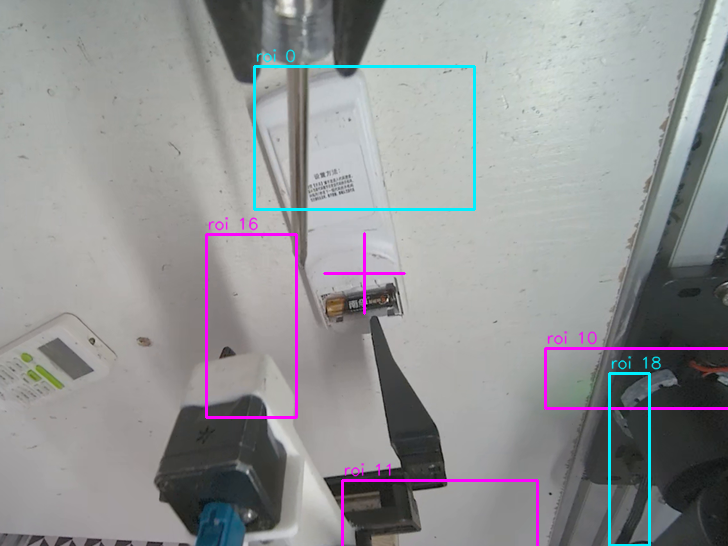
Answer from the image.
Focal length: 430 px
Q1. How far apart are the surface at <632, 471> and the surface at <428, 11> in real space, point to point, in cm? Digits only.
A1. 35.0

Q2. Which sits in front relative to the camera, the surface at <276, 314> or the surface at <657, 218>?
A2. surface at <657, 218>

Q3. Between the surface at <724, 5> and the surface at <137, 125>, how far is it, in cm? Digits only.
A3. 26.9

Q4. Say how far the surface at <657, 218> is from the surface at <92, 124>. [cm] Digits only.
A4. 30.8

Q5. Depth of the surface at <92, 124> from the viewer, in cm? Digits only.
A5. 22.0

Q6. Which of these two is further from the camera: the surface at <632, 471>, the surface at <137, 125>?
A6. surface at <632, 471>

